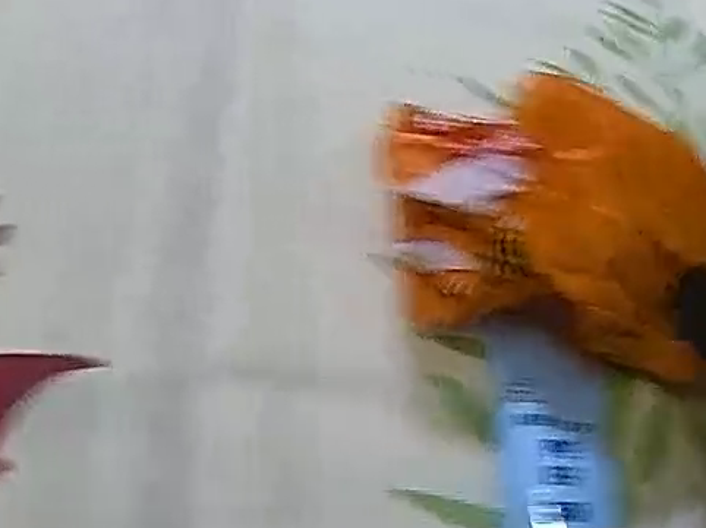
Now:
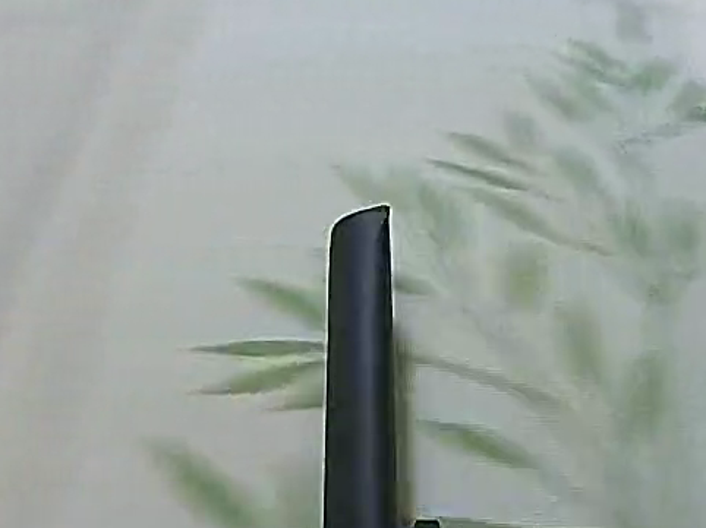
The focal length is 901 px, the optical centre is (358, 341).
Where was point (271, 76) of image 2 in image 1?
[381, 13]
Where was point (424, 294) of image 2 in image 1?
hidden
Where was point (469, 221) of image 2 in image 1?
hidden
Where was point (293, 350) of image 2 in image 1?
hidden
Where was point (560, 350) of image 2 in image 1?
hidden
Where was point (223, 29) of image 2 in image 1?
out of view
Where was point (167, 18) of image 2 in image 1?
out of view
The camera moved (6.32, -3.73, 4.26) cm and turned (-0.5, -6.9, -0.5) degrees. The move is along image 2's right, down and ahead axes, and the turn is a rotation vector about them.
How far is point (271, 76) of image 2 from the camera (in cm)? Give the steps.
Match in image 1: (381, 13)
Lens distortion: too large to triangulate
Depth ≈ 22.5 cm
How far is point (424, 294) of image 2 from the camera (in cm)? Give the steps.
Match in image 1: hidden, so can't triangulate
Depth ≈ 17.5 cm
